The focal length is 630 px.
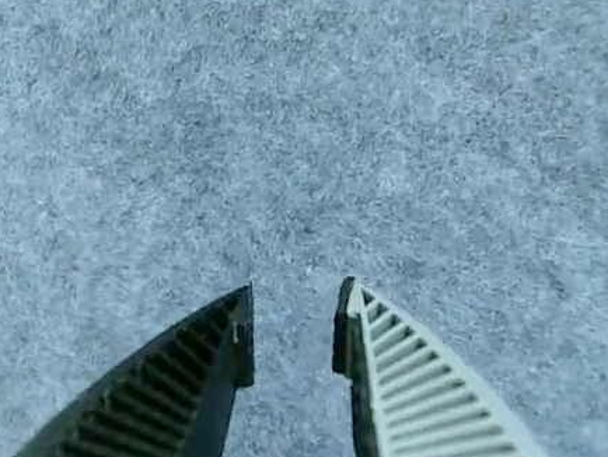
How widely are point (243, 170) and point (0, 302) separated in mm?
97

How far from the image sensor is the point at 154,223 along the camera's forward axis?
201 mm

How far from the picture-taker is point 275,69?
196mm

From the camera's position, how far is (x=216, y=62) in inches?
7.94

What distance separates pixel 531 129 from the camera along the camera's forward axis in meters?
0.173

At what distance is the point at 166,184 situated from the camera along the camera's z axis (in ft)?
0.661

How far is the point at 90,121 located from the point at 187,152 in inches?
1.53

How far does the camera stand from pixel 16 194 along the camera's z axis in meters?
0.217

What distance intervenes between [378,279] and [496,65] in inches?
2.70

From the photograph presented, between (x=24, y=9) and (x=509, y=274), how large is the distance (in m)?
0.190

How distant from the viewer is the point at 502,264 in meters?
0.171

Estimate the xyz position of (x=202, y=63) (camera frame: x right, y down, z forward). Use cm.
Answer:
(-3.3, -5.4, 20.3)

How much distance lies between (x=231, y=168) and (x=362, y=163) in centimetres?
4.1

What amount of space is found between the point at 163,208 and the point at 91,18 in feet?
0.245

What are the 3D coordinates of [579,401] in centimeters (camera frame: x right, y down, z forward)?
(6.8, 4.3, 16.1)

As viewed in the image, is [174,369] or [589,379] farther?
[589,379]

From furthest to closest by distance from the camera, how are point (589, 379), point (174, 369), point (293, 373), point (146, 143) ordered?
point (146, 143)
point (293, 373)
point (589, 379)
point (174, 369)

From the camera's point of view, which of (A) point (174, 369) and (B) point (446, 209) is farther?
(B) point (446, 209)

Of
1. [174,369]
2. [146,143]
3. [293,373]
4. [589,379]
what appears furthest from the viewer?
[146,143]

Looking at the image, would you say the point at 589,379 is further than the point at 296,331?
No

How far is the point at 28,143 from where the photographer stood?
0.218 m

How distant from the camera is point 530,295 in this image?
16.8 cm

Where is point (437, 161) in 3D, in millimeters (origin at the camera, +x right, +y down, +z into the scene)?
(38, -19, 179)
